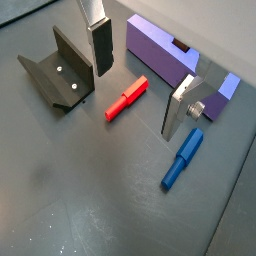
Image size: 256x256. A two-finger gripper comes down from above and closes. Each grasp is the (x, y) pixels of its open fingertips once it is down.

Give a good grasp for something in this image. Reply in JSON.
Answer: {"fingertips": [[170, 148], [192, 172]]}

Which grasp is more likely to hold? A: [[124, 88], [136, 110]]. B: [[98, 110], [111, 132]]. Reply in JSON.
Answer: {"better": "A", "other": "off_balance"}

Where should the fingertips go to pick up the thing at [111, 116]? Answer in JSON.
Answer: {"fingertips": [[119, 92], [134, 110]]}

